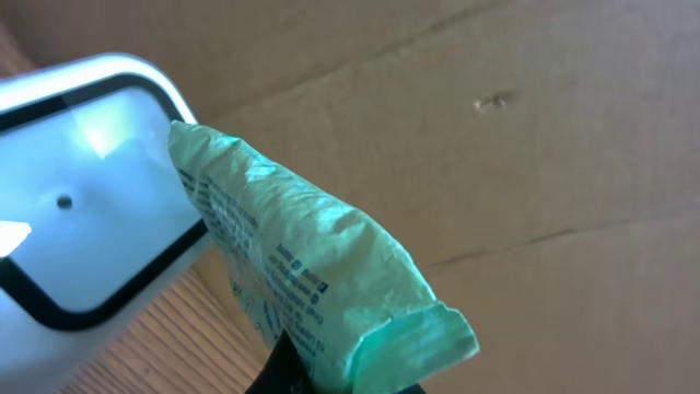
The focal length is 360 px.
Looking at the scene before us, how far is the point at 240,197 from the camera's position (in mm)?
97

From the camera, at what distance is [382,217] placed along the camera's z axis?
24.0 centimetres

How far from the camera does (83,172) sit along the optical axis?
0.403 ft

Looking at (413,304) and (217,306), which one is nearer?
(413,304)

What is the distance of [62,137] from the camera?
12.0 cm

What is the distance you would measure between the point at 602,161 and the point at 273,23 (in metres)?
0.201

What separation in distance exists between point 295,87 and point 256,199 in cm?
12.7

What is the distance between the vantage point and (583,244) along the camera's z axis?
233 millimetres

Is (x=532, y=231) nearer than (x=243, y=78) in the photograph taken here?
No

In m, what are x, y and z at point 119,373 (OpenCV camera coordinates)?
(-0.119, 0.094, 0.185)

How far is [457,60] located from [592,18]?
0.064m

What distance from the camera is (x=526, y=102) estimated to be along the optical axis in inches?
7.61

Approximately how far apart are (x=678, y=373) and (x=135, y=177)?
0.402 meters

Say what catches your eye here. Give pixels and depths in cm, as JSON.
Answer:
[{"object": "packet", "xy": [298, 263], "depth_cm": 7.8}]

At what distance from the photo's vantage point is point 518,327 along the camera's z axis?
278mm

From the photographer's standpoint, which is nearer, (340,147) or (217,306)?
(340,147)

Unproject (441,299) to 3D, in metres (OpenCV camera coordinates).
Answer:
(0.072, 0.079, 0.271)

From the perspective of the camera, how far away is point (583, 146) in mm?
201
